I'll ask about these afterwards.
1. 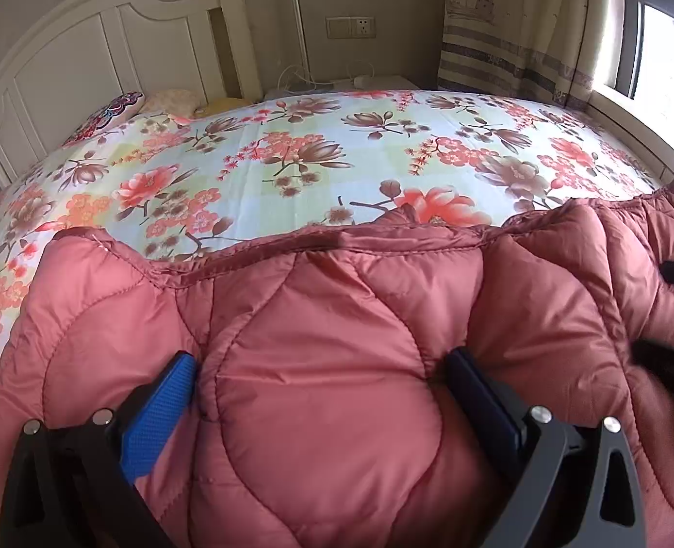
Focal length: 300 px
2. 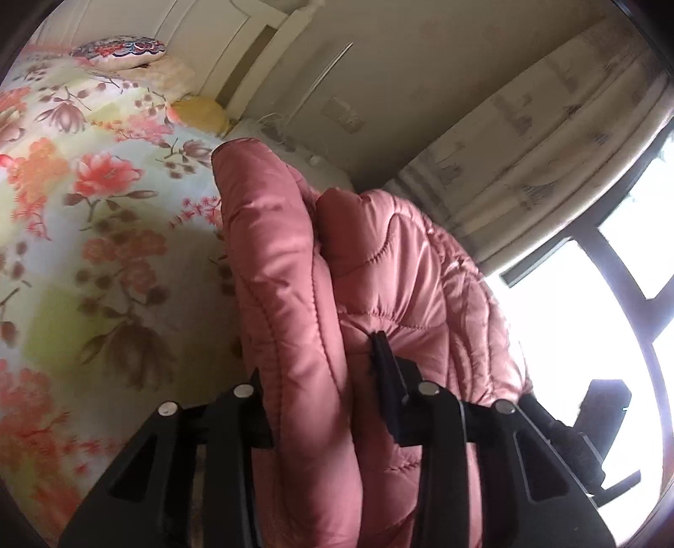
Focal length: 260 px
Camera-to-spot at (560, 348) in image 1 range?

Somewhere near 9.3 cm.

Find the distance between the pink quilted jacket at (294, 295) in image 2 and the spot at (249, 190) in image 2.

Close to 5.2 cm.

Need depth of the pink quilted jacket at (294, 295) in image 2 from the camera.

Maybe 9.8 cm.

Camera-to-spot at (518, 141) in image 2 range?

It's about 65.8 cm away.

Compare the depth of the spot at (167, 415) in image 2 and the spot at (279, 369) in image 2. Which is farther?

The spot at (279, 369) in image 2, I'd say.

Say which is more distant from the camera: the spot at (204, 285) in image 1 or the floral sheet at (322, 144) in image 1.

The floral sheet at (322, 144) in image 1, by depth.

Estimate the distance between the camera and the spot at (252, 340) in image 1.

About 10.8 cm from the camera.

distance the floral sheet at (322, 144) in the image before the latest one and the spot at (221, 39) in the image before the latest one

Close to 88.8 cm.

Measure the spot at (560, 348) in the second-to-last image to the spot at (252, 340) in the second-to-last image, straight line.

Close to 12.2 cm.

